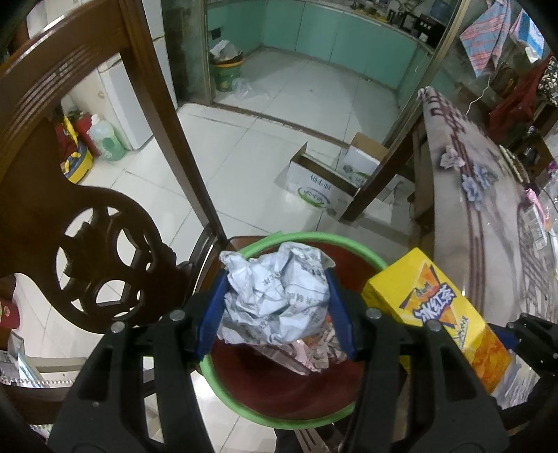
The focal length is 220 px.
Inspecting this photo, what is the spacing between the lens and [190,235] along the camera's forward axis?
0.938 meters

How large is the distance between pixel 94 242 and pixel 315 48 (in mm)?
2605

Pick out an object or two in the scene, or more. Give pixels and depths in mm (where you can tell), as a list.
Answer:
- carton [436, 314]: 96 mm
- open cardboard box [321, 188]: 947 mm
- flowered cloth [488, 227]

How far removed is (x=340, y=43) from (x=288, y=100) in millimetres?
1157

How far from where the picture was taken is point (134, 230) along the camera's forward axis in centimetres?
21.3

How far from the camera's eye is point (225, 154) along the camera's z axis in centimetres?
115.5

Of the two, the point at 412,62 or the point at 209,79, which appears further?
the point at 412,62

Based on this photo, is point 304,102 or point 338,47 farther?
point 338,47

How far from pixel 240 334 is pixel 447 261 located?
0.784ft

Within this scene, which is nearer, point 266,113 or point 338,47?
point 266,113

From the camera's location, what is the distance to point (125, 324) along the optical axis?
64 mm

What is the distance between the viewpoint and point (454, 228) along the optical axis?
0.678ft

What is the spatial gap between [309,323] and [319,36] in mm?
2581

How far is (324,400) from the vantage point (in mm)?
222

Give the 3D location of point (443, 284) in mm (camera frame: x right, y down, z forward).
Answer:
(114, 45, 110)

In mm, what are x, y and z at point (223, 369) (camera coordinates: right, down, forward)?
(-63, 174, 197)

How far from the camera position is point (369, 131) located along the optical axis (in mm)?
1406

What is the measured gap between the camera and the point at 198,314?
0.254 feet
